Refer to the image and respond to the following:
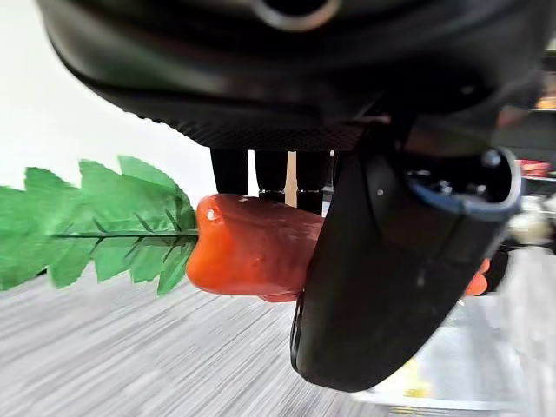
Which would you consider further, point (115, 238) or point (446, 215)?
point (115, 238)

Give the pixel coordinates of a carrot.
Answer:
(252, 255)

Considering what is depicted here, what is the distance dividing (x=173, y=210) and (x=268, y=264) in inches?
1.64

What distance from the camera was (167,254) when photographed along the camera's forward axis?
0.097 m

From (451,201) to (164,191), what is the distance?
91 mm

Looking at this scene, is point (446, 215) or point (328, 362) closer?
point (446, 215)

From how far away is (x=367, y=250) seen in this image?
2.47 inches

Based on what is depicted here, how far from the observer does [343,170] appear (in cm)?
6.4

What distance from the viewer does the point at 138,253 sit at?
0.308ft

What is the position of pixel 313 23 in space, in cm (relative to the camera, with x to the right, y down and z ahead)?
(0.3, -3.0, 4.1)

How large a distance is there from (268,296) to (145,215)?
5.4 cm

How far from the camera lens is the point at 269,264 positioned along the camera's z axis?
0.091 meters

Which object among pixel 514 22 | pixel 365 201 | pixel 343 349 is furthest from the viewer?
pixel 343 349

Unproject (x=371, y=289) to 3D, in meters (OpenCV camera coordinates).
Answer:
(0.021, 0.018, 0.069)

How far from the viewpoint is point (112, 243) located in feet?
0.289

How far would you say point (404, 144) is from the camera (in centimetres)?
5.6

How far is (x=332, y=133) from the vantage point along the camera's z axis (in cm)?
6.5
